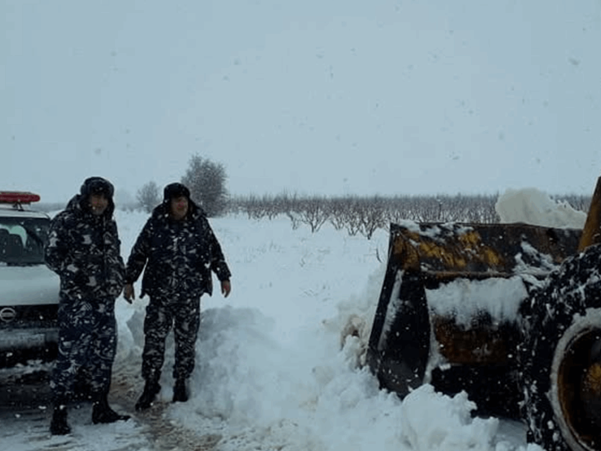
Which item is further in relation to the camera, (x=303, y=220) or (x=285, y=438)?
(x=303, y=220)

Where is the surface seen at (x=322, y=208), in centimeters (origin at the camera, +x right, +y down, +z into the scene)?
(117, -90, 4148)

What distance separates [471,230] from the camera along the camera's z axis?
532 centimetres

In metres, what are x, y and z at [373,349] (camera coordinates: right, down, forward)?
(0.48, 0.82, 5.20)

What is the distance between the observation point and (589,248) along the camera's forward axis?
11.0ft

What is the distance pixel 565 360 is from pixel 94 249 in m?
3.49

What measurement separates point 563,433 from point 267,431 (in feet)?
7.52

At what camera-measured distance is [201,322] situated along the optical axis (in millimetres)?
6965

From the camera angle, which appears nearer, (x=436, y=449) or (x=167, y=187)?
(x=436, y=449)

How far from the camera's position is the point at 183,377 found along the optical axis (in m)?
6.14

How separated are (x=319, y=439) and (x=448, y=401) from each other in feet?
3.18

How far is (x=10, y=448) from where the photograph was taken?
5138 millimetres

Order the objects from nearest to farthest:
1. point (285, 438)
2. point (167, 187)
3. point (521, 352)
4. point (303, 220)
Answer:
point (521, 352) < point (285, 438) < point (167, 187) < point (303, 220)

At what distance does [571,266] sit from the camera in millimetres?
3405

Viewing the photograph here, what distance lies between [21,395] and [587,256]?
4.98 meters

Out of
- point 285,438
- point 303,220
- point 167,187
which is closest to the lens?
point 285,438

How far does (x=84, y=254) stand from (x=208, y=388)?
139 cm

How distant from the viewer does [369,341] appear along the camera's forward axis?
5.29m

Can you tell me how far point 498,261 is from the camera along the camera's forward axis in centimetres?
521

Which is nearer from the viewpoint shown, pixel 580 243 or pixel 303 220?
pixel 580 243

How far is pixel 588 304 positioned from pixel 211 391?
11.4ft

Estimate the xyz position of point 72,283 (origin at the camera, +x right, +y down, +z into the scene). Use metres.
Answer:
(-1.56, 0.40, 5.55)

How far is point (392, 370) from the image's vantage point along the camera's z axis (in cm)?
495
